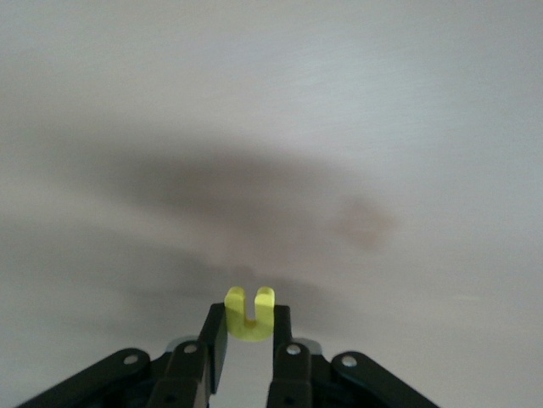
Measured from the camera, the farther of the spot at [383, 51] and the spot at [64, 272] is the spot at [64, 272].
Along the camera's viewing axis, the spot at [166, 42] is 0.167 meters out.
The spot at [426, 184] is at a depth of 0.178 meters.
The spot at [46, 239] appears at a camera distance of 0.190 meters.
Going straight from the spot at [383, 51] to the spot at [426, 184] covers 0.073 meters.
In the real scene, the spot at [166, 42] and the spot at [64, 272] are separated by 0.144 meters, point to point.
